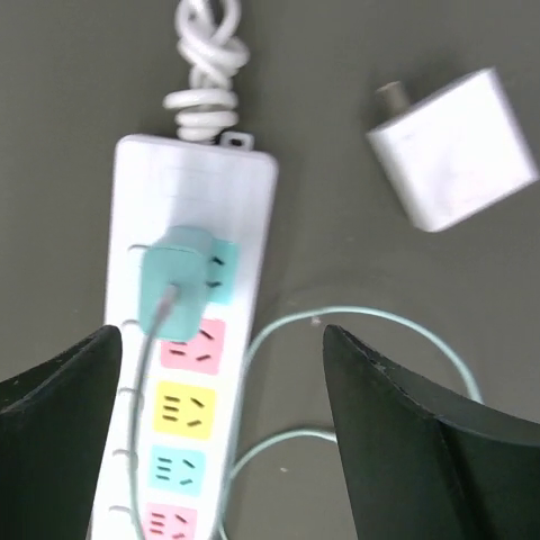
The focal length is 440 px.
1. Cropping steadily from the right border, which object starts losing pixels first: the white power strip seen at (200, 181) or the small white square block seen at (452, 147)?
A. the small white square block
B. the white power strip
A.
2. Moving the center of a region of interest from the small white square block seen at (452, 147) over to the teal plug seen at (174, 280), is the horizontal move to the right or left?
A. left
B. right
A.
3. Which side edge of the frame is the teal plug seen at (174, 280) closest to: right or left?
A. right
B. left
B.
4. Suppose the image is mirrored top-to-bottom; is the teal plug seen at (174, 280) then positioned higher in it than the white power strip seen at (200, 181)?
A. no
B. yes
B.
5. Scanning this photo from top to bottom, which do you reach first, the small white square block seen at (452, 147) or the teal plug seen at (174, 280)?
A. the small white square block
B. the teal plug
A.
